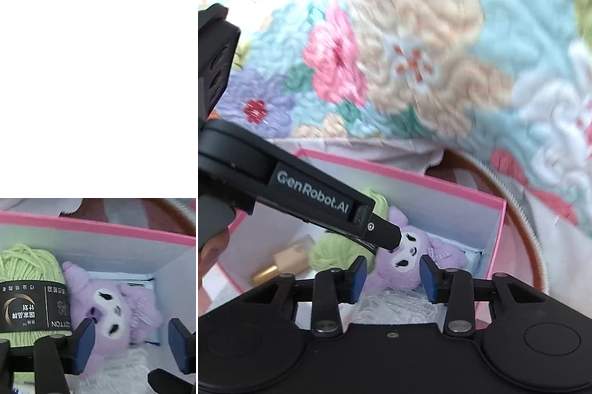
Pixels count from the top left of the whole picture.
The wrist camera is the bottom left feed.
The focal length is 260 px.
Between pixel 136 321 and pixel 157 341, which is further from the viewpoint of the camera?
pixel 157 341

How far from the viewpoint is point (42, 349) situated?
0.094 metres

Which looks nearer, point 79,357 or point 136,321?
point 79,357

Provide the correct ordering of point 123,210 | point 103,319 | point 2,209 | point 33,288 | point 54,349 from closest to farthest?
1. point 54,349
2. point 33,288
3. point 103,319
4. point 2,209
5. point 123,210

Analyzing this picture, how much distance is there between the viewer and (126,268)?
0.983ft

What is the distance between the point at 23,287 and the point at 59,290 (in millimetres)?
33

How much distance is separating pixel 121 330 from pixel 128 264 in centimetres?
8.1

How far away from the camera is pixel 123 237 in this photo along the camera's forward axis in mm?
232

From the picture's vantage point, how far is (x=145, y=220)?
0.932 ft

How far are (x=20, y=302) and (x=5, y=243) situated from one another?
0.059 metres

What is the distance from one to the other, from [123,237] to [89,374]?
131mm

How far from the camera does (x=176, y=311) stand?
0.284 m

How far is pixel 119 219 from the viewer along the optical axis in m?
0.303

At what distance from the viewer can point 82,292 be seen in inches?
9.64

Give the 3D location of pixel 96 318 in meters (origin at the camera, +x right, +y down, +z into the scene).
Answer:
(-0.001, 0.021, 0.242)

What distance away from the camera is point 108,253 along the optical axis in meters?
0.260

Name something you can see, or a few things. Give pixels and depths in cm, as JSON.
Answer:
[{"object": "purple plush toy", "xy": [123, 310], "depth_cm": 25.3}, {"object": "pink box", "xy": [42, 219], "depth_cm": 19.7}, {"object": "green yarn ball", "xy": [22, 271], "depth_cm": 21.5}]

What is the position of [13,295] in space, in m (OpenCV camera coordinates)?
(-0.071, 0.001, 0.209)
